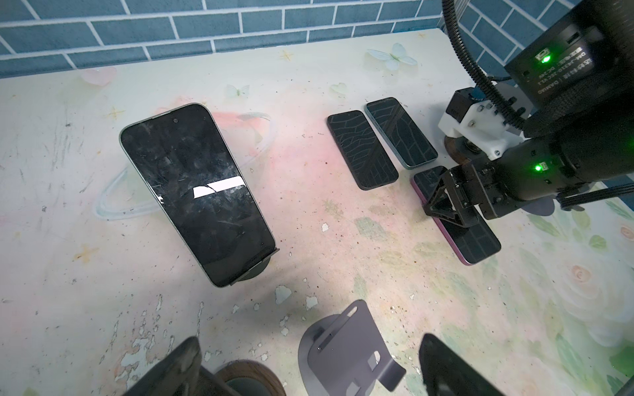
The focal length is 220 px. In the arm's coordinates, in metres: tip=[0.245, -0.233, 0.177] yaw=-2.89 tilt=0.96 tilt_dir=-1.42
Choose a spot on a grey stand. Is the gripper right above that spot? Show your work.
Grey stand: pixel (344, 358)
Spot straight below the gripper: (283, 345)
Offset right in the image ≈ 0.041 m
Offset up in the image ≈ -0.009 m
Image right, in the arm's axes = (cos(yaw), sin(yaw)) = (cos(-2.89), sin(-2.89)) = (-0.969, -0.249)
Image up, in the arm's axes = (-sin(yaw), cos(yaw)) = (0.249, -0.969)
Move = offset right × image right + offset up × image up = 0.041 × (-0.969, -0.249) + (-0.009) × (0.249, -0.969) = (-0.042, -0.001) m
Goal = tip + move = (0.245, -0.233) + (-0.042, -0.001) = (0.203, -0.234) m
Distance to move = √((-0.042)² + (-0.001)²) = 0.042 m
Lined up (within 0.02 m)? 0.042 ≥ 0.02, so no
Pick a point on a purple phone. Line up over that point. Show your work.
Purple phone: pixel (474, 242)
Spot straight below the gripper: (283, 345)
Offset right in the image ≈ 0.267 m
Offset up in the image ≈ 0.119 m
Image right, in the arm's axes = (cos(yaw), sin(yaw)) = (cos(-2.89), sin(-2.89)) = (-0.969, -0.249)
Image up, in the arm's axes = (-sin(yaw), cos(yaw)) = (0.249, -0.969)
Move = offset right × image right + offset up × image up = 0.267 × (-0.969, -0.249) + 0.119 × (0.249, -0.969) = (-0.229, -0.182) m
Goal = tip + move = (0.245, -0.233) + (-0.229, -0.182) = (0.016, -0.415) m
Distance to move = √((-0.229)² + (-0.182)²) = 0.293 m
Lined up already (within 0.02 m)? 0.293 ≥ 0.02, so no
